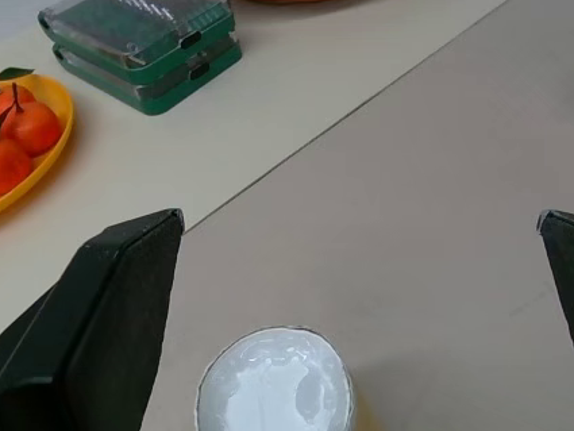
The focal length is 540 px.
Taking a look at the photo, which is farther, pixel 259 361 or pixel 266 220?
pixel 266 220

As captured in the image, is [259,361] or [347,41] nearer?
[259,361]

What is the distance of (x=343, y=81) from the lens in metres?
0.40

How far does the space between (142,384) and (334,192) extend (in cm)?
24.9

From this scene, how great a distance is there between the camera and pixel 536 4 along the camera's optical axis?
0.42m

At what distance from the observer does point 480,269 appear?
268 millimetres

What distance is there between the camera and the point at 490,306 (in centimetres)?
25.3

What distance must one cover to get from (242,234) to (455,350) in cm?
13.7

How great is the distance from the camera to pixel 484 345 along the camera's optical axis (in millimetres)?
241

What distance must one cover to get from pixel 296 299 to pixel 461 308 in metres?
0.08

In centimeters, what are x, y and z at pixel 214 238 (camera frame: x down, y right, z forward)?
(1.4, -4.3, 31.9)

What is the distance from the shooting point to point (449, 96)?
1.196 feet

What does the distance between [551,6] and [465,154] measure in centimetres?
19.4

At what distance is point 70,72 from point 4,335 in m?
0.47

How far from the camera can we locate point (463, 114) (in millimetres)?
350

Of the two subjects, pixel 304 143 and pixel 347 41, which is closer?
pixel 304 143

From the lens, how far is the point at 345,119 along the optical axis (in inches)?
14.54

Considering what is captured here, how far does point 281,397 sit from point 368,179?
18.8cm

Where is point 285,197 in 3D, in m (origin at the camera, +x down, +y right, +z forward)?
(-0.011, -0.001, 0.330)

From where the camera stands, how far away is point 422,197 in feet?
1.01

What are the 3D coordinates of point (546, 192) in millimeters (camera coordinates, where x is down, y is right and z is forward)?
(-13, 146, 292)

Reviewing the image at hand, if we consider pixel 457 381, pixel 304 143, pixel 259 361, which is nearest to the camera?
pixel 259 361

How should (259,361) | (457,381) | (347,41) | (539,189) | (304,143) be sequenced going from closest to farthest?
(259,361) → (457,381) → (539,189) → (304,143) → (347,41)
